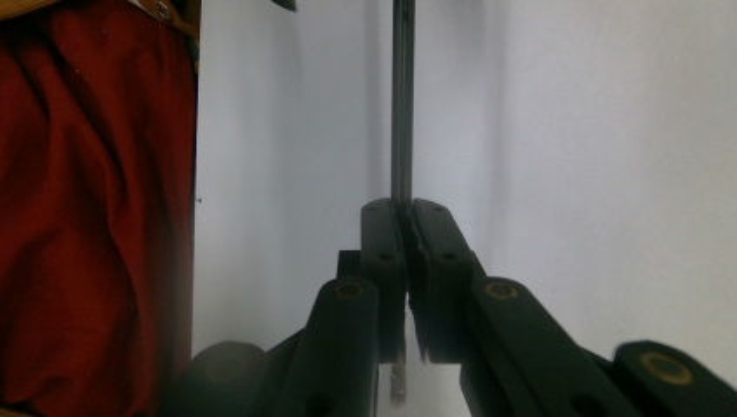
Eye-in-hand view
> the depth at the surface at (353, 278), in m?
Somewhere near 0.071 m.
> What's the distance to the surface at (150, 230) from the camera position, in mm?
About 222 mm.
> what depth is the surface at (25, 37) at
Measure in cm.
Somewhere near 24.4 cm.
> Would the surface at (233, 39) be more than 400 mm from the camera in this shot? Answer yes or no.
no
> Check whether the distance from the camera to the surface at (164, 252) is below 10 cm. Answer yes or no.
no
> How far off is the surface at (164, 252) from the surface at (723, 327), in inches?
Straight line: 10.8 in.
